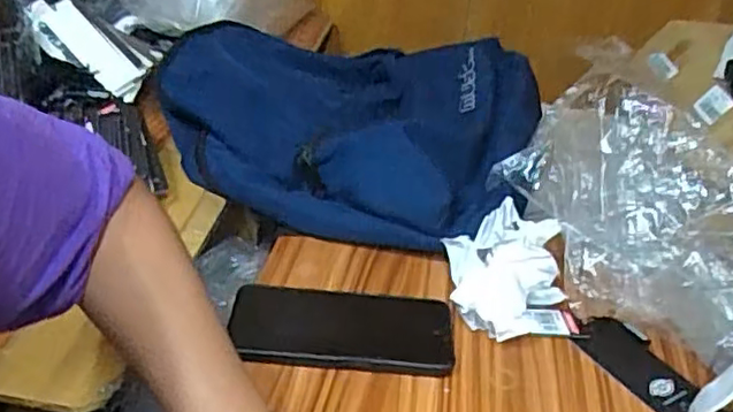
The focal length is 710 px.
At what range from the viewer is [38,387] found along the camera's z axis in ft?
1.578

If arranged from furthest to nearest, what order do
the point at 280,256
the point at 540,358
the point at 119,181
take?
the point at 280,256 → the point at 540,358 → the point at 119,181

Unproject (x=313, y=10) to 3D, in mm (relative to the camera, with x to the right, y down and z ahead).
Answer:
(-86, -318, 1161)

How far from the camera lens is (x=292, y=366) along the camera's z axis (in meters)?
0.524

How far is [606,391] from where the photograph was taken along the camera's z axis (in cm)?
52.7

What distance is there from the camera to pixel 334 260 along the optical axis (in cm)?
67.4

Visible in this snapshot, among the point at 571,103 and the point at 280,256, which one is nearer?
the point at 571,103

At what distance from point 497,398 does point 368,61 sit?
1.656 ft

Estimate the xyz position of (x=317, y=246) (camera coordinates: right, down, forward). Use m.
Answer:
(-0.047, 0.038, 0.671)

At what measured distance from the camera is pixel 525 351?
55.8 centimetres

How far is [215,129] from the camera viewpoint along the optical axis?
0.726 metres

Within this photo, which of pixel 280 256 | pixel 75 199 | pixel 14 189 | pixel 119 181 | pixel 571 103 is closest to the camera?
pixel 14 189

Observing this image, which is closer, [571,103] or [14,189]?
[14,189]

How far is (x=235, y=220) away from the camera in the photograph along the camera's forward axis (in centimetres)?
76.2

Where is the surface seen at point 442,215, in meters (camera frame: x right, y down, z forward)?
(0.070, 0.009, 0.656)

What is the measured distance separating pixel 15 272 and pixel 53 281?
38 mm

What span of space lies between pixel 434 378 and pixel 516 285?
0.100 metres

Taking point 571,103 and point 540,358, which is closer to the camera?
point 540,358

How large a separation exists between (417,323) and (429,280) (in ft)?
0.354

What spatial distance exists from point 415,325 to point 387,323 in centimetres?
2.3

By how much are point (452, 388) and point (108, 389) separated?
0.796ft

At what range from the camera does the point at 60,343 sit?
508 mm

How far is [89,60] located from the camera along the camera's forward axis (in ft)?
2.619
